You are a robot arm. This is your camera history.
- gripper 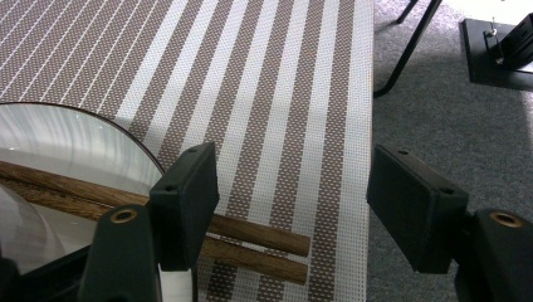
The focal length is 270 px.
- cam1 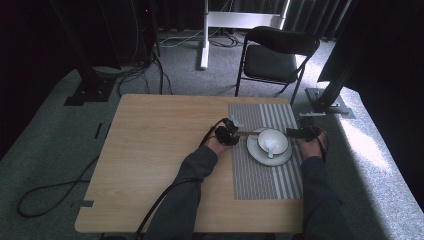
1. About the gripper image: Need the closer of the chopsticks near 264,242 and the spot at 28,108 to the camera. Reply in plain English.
Between the chopsticks near 264,242 and the spot at 28,108, the one closer to the camera is the chopsticks near 264,242.
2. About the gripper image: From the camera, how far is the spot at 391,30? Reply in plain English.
The estimated depth of the spot at 391,30 from the camera is 102.5 centimetres.
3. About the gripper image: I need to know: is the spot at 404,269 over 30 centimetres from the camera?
yes
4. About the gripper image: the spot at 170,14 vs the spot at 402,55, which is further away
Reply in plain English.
Between the spot at 170,14 and the spot at 402,55, the greater distance from the camera belongs to the spot at 402,55.
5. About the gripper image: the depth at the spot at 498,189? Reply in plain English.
The spot at 498,189 is at a depth of 78.1 centimetres.
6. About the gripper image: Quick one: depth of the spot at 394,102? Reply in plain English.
The image puts the spot at 394,102 at a depth of 90.1 centimetres.
